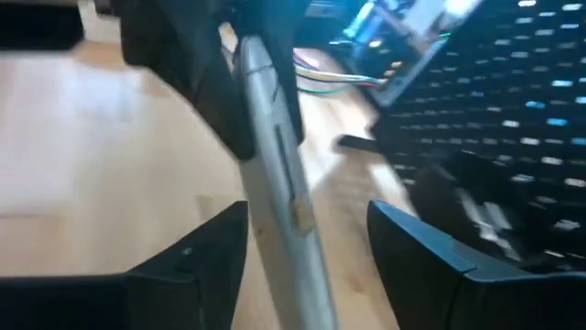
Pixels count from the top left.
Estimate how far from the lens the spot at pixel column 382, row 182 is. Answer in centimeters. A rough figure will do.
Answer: 42
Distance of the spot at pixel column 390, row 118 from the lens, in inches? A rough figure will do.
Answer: 17
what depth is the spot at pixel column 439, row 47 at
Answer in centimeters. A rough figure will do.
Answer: 38
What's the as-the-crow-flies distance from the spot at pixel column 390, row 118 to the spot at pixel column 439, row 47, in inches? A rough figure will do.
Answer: 4
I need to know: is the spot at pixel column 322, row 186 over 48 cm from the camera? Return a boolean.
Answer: false
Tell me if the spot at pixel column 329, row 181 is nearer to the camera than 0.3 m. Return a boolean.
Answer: false
